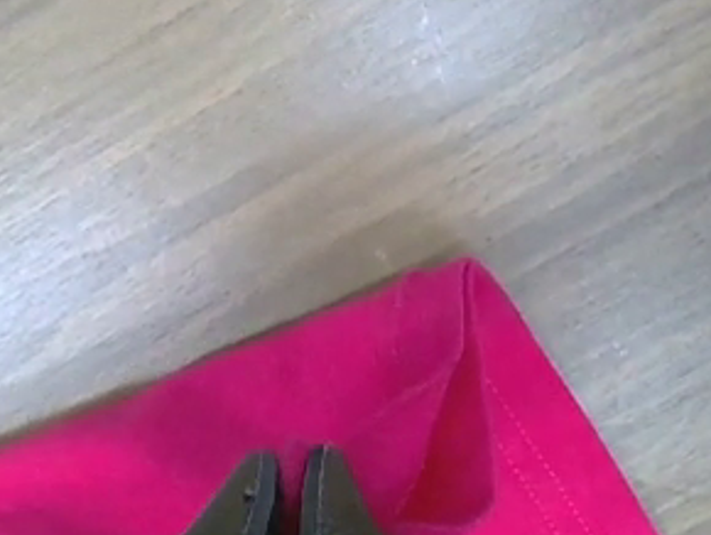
1. Tell me the distance from the viewpoint to pixel (x=270, y=349). (Unit: m) Leave out the unit.
0.221
2. For the log: distance between pixel (x=672, y=126) and pixel (x=432, y=293)? (Unit: m) Leave out the unit.
0.063
3. What depth would a depth sensor at the camera report for pixel (x=302, y=13)? (Unit: m) Leave out the unit.
0.214
4. Depth reading at pixel (x=398, y=339)? (Unit: m) Leave out the unit.
0.219
5. Give me the depth of pixel (x=432, y=293). (Unit: m) Leave out the unit.
0.218
